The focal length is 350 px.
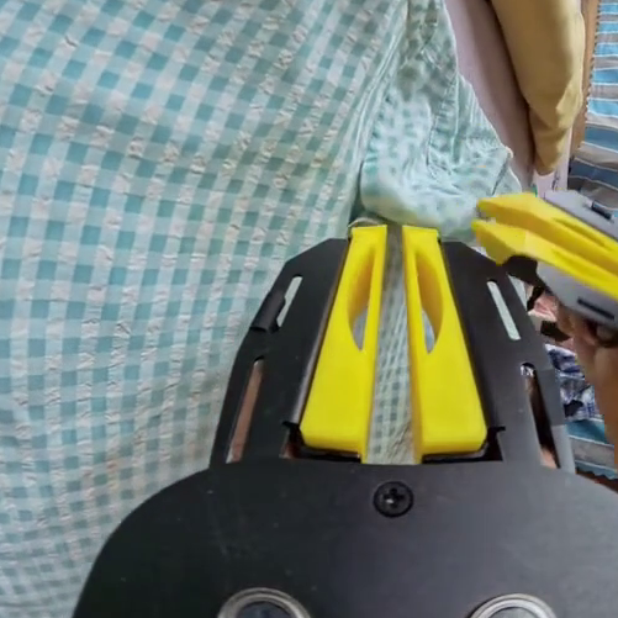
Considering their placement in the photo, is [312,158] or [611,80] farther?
[611,80]

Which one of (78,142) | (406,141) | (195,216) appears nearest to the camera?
(78,142)

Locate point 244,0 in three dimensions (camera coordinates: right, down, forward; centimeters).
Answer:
(-3.6, -13.1, 11.4)

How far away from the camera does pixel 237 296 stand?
17.8cm

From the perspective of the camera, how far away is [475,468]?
53 mm

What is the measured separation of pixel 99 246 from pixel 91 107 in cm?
5.2

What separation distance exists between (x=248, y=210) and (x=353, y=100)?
0.277 ft

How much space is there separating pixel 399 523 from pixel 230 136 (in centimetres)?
15.1

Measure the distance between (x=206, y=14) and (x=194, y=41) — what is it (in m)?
0.014

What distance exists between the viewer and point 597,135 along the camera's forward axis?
32.05 inches

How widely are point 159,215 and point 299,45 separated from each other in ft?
0.338

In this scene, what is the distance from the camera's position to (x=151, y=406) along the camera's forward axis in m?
0.163

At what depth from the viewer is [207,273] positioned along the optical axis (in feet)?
0.532

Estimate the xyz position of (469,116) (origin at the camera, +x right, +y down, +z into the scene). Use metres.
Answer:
(0.149, -0.181, 0.270)

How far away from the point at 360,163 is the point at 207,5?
0.125 metres

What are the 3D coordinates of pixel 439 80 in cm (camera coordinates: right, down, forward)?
(9.7, -17.6, 21.6)

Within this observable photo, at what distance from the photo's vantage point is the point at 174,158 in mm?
132

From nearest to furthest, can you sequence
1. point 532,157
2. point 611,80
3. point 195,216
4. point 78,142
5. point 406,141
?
point 78,142 → point 195,216 → point 406,141 → point 532,157 → point 611,80

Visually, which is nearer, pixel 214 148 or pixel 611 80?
pixel 214 148

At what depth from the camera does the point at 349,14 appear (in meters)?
0.141

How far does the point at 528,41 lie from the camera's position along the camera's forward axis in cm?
29.6

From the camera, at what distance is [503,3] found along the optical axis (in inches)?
10.18
